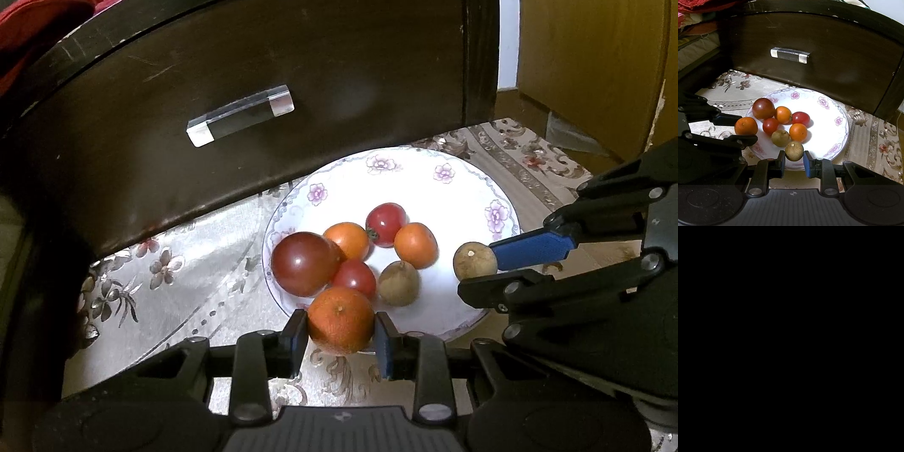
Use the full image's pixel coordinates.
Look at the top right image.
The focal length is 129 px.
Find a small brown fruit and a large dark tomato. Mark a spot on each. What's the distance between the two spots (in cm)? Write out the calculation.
Small brown fruit: at (794, 151), depth ≈ 13.7 cm
Large dark tomato: at (763, 108), depth ≈ 21.2 cm
Difference across the image ≈ 7.5 cm
Depth difference = 21.2 - 13.7 = 7.5 cm
Straight-line distance = √(difference across the image² + depth difference²) = √(7.5² + 7.5²) = 10.6 cm
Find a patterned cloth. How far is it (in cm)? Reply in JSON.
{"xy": [871, 139], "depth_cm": 23.0}
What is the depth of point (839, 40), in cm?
19.6
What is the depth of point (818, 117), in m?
0.252
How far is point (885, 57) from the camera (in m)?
0.170
